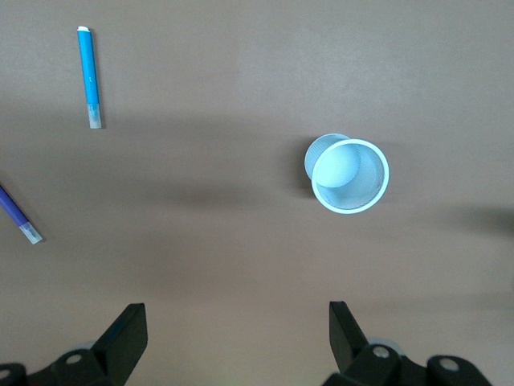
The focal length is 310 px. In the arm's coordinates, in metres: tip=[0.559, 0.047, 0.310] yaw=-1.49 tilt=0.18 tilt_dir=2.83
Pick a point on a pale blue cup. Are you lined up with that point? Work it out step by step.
Pale blue cup: at (347, 169)
Where the gripper would land: (263, 175)
Gap right in the picture ≈ 0.122 m
Gap up in the picture ≈ 0.010 m
Picture right, in the arm's axes = (cos(yaw), sin(yaw)) = (cos(-1.49), sin(-1.49)) = (0.081, -0.997)
Picture up, in the arm's axes = (-sin(yaw), cos(yaw)) = (0.997, 0.081)
Move = gap right * picture right + gap up * picture up = 0.122 * (0.081, -0.997) + 0.010 * (0.997, 0.081) = (0.020, -0.121) m
Goal = tip + move = (0.559, 0.047) + (0.020, -0.121) = (0.579, -0.074) m
Distance to move = sqrt(0.020^2 + (-0.121)^2) = 0.123 m
Lined up (within 0.02 m)? 0.123 >= 0.02, so no
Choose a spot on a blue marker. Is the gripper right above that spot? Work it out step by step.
Blue marker: at (83, 32)
Where the gripper would land: (263, 175)
Gap right in the picture ≈ -0.235 m
Gap up in the picture ≈ 0.197 m
Picture right, in the arm's axes = (cos(yaw), sin(yaw)) = (cos(-1.49), sin(-1.49)) = (0.081, -0.997)
Picture up, in the arm's axes = (-sin(yaw), cos(yaw)) = (0.997, 0.081)
Move = gap right * picture right + gap up * picture up = -0.235 * (0.081, -0.997) + 0.197 * (0.997, 0.081) = (0.177, 0.250) m
Goal = tip + move = (0.559, 0.047) + (0.177, 0.250) = (0.736, 0.297) m
Distance to move = sqrt(0.177^2 + 0.250^2) = 0.306 m
Lined up (within 0.02 m)? 0.306 >= 0.02, so no
